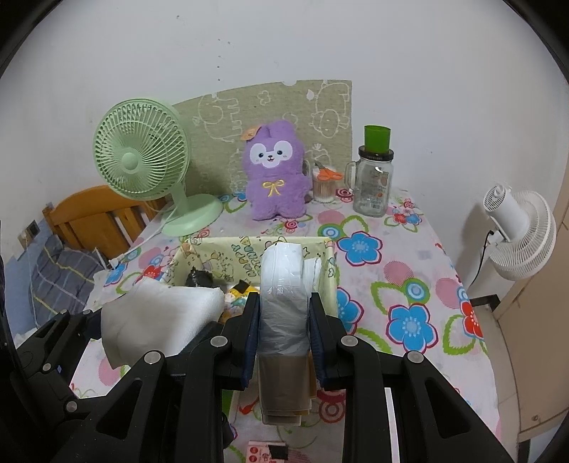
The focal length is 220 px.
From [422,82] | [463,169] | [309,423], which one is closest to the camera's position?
[309,423]

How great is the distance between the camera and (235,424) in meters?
0.178

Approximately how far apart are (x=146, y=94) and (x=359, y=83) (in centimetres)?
53.9

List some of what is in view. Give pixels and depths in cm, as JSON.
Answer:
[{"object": "bag roll", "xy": [283, 292], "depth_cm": 10.8}, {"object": "table", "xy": [420, 271], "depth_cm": 31.2}]

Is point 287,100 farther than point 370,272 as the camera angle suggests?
Yes

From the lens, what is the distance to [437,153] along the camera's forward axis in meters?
0.444

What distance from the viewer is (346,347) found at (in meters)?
0.073

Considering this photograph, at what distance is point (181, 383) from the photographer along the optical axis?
0.063m

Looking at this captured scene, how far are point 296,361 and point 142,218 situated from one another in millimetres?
783

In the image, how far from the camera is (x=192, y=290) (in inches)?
5.03

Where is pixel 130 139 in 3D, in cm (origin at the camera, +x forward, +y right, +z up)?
(28.0, -26.4, 18.0)

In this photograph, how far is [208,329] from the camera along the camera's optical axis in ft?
0.374

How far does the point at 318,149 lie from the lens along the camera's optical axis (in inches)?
19.44

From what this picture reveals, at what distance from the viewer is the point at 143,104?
25.5cm

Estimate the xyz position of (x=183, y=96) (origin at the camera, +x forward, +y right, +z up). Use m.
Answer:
(0.417, -0.249, 0.369)

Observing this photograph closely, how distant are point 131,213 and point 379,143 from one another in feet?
2.503

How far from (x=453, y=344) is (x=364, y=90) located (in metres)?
0.518

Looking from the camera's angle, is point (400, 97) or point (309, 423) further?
point (400, 97)
